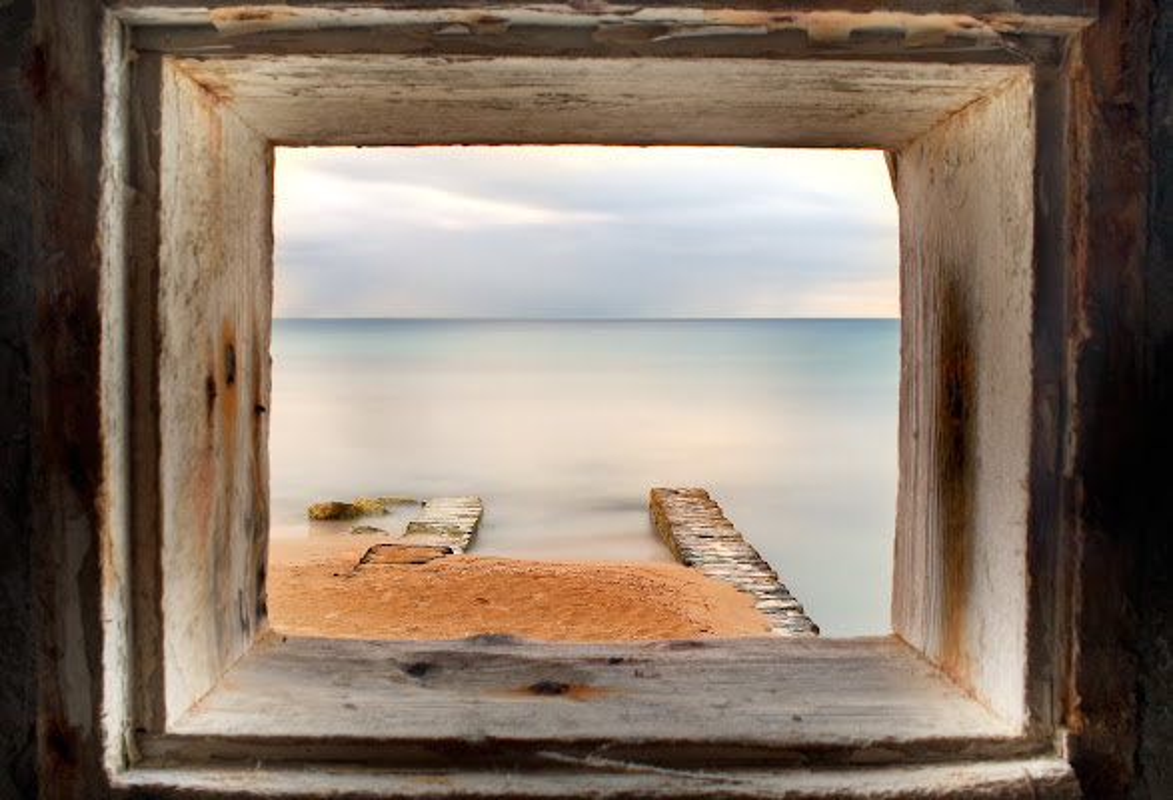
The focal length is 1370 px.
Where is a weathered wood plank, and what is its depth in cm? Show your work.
Location: (588, 701)
Edge pixels: (148, 741), (1036, 749)
Span in pixels = sqrt((1036 - 148)**2 + (749 - 741)**2) = 888 px
Physical span ~ 72.0 cm
Depth = focal length * physical span / span in pixels = 1370 * 72.0 / 888 = 111.1 cm
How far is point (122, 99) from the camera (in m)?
1.06
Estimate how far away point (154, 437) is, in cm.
106.8
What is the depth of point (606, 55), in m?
1.07
